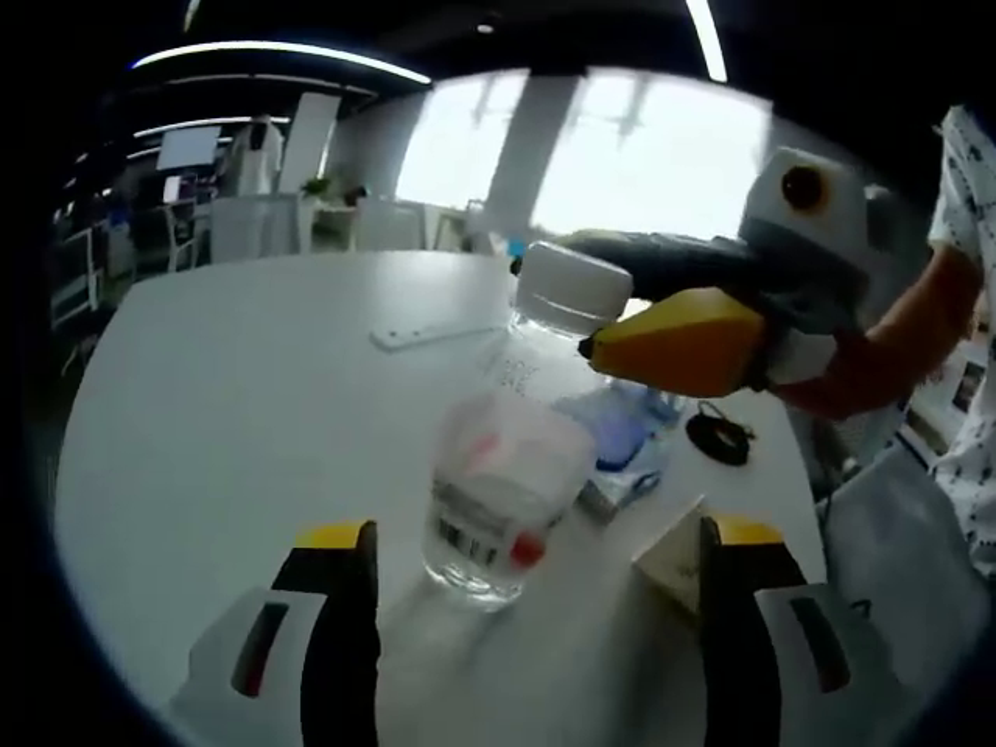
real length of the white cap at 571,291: 0.03 m.
